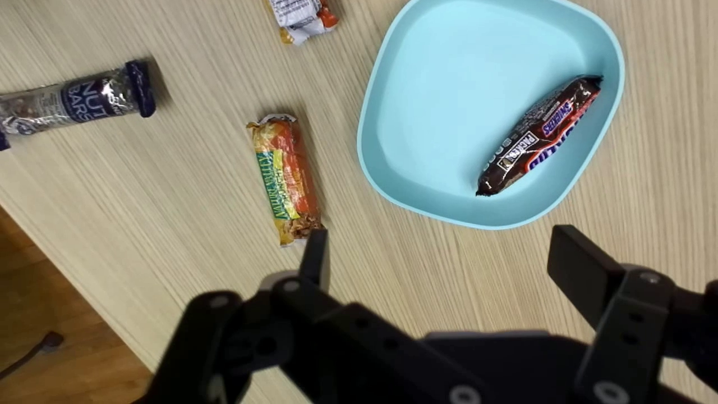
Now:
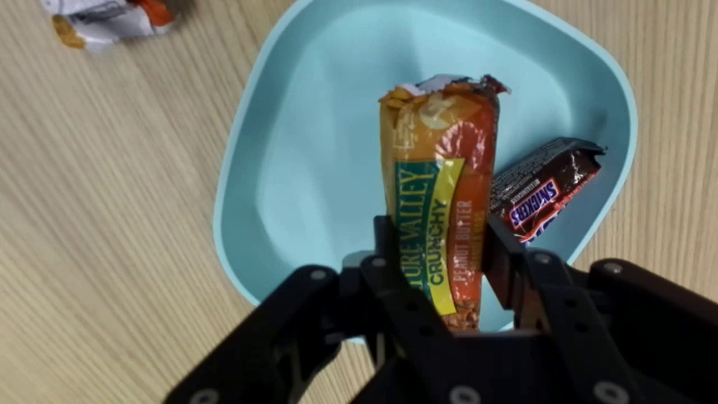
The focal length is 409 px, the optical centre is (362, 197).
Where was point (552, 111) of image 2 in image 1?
[570, 60]
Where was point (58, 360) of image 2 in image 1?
[255, 242]
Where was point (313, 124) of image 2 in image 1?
[412, 79]
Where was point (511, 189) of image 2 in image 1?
[542, 110]
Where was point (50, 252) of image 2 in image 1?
[258, 169]
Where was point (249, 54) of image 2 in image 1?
[375, 39]
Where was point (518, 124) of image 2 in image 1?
[547, 71]
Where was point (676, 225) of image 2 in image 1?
[681, 139]
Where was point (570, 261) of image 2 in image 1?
[588, 160]
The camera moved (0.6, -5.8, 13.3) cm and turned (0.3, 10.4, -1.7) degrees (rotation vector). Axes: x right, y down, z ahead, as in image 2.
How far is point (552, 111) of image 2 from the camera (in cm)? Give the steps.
In image 1: (570, 60)
Lens distortion: small
Corrected for the turn = (570, 60) rotated by (-0.3, -10.4, 1.7) degrees = (487, 77)
Parallax in x = 487 − 552 = -65 px
Pixels from centre = 487 − 362 = 125 px
Depth = (focal length × move right − pixels from centre × move ahead) ÷ parallax = (409 × 0.6 − 125 × 13.3) ÷ (-65) = (245.4 − 1662.5) ÷ (-65) = -1417.1 ÷ (-65) = 21.8 cm
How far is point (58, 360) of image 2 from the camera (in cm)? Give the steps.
In image 1: (255, 242)
Lens distortion: small
Corrected for the turn = (255, 242) rotated by (-0.3, -10.4, 1.7) degrees = (169, 243)
Parallax in y = 243 − 360 = -117 px
Pixels from centre = 243 − 197 = 46 px
Depth = (focal length × move down − pixels from centre × move ahead) ÷ parallax = (409 × (-5.8) − 46 × 13.3) ÷ (-117) = (-2372.2 − 611.8) ÷ (-117) = -2984 ÷ (-117) = 25.5 cm
